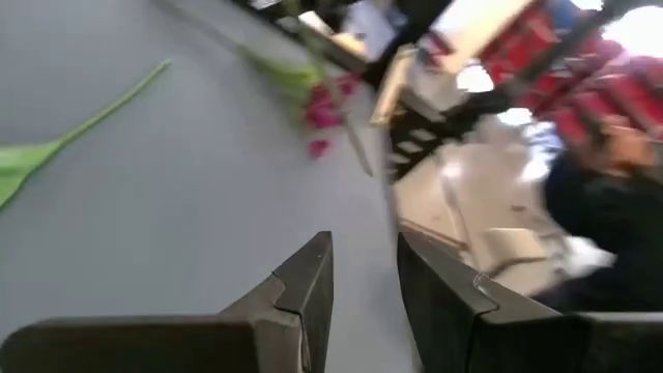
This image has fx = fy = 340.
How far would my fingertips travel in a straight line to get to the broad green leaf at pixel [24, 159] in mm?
248

